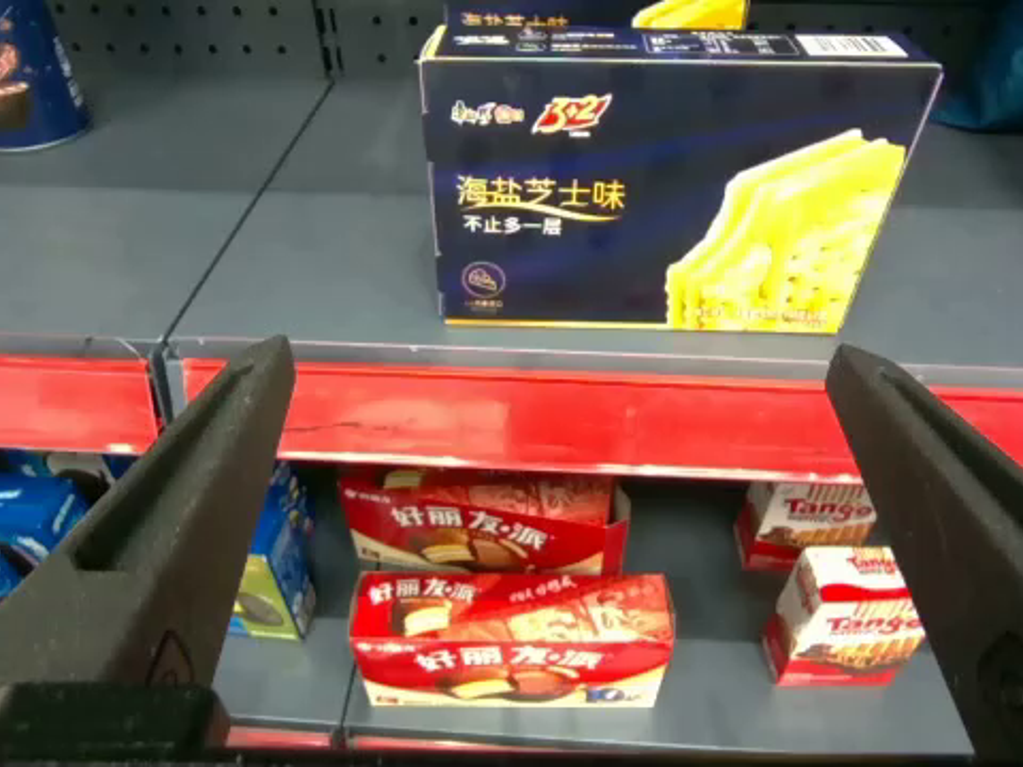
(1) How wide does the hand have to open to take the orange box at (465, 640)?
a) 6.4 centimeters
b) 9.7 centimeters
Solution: b) 9.7 centimeters
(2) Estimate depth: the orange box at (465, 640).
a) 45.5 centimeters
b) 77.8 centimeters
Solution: a) 45.5 centimeters
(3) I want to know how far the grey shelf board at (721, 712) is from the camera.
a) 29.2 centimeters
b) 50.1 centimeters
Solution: b) 50.1 centimeters
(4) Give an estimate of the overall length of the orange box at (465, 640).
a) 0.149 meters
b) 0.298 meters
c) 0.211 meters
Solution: c) 0.211 meters
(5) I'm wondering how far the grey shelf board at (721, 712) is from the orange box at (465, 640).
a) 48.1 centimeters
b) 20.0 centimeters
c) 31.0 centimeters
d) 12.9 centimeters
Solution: b) 20.0 centimeters
